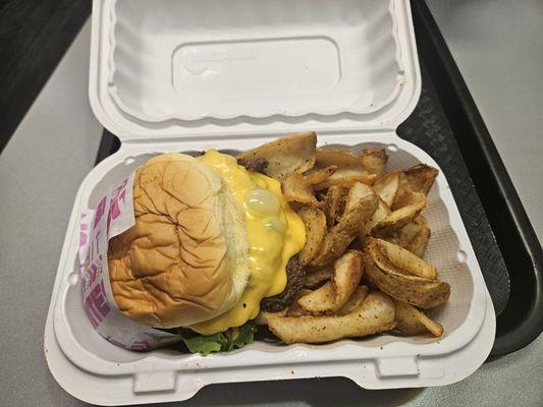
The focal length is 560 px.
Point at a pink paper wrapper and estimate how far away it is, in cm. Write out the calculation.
Position in the image: (97, 272)
Endpoints: (103, 196), (123, 347)
Span in pixels = sqrt((123 - 103)^2 + (347 - 196)^2) = 152 px
Actual span ≈ 8.3 cm
Depth = focal length * actual span / span in pixels = 560 * 8.3 / 152 = 30.6 cm
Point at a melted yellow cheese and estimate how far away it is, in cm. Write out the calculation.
Position in the image: (262, 237)
Endpoints: (252, 318), (258, 174)
Span in pixels = sqrt((258 - 252)^2 + (318 - 174)^2) = 144 px
Actual span ≈ 8.1 cm
Depth = focal length * actual span / span in pixels = 560 * 8.1 / 144 = 31.5 cm
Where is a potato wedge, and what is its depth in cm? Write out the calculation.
Position in the image: (337, 326)
Endpoints: (274, 333), (394, 312)
Span in pixels = sqrt((394 - 274)^2 + (333 - 312)^2) = 122 px
Actual span ≈ 6.5 cm
Depth = focal length * actual span / span in pixels = 560 * 6.5 / 122 = 29.8 cm
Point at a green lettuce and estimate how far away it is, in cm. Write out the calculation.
Position in the image: (222, 340)
Endpoints: (187, 347), (256, 331)
Span in pixels = sqrt((256 - 187)^2 + (347 - 331)^2) = 71 px
Actual span ≈ 3.8 cm
Depth = focal length * actual span / span in pixels = 560 * 3.8 / 71 = 30.0 cm
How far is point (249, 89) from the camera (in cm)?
42.1
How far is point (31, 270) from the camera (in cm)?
39.6
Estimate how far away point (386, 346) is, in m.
0.298
